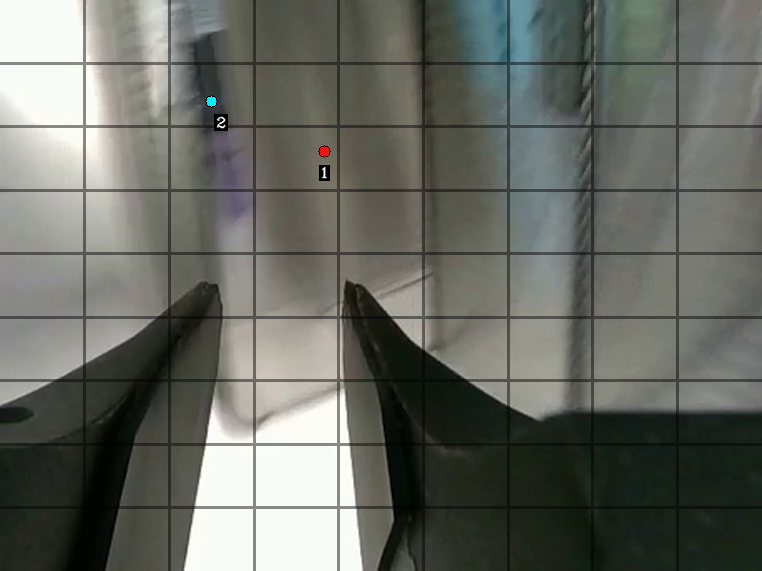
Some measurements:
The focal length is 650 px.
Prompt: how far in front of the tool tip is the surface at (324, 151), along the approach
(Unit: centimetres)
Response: 7.9

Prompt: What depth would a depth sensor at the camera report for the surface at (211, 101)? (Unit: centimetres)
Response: 19.9

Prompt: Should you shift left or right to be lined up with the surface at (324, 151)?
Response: right

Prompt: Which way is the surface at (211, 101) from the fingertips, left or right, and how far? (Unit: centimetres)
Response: 2.4 to the left

